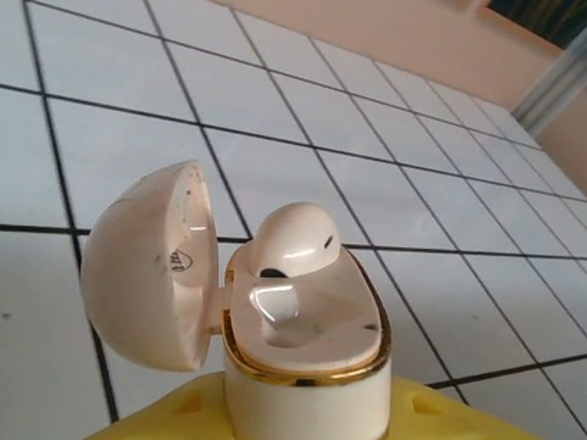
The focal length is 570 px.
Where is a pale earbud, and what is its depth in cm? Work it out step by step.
Position in the image: (298, 242)
Endpoints: (253, 240), (340, 240)
Size in pixels = 340 - 253 = 87 px
Real size ≈ 1.5 cm
Distance = focal length · real size / size in pixels = 570 · 1.5 / 87 = 9.8 cm
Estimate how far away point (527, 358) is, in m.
0.388
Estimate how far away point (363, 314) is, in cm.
7.8
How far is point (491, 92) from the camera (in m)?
0.826
